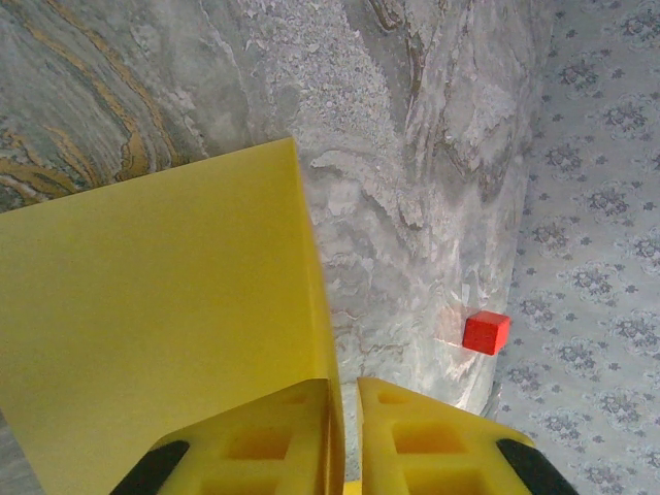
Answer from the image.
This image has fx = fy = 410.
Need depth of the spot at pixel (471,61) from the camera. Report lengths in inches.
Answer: 11 inches
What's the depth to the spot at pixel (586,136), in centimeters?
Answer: 56 centimeters
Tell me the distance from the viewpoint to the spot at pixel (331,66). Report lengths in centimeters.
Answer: 15 centimeters
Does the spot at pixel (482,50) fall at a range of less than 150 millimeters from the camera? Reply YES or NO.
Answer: NO
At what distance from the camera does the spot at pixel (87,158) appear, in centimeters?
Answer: 9 centimeters
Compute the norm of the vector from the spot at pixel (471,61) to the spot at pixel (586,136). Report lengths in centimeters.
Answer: 38 centimeters
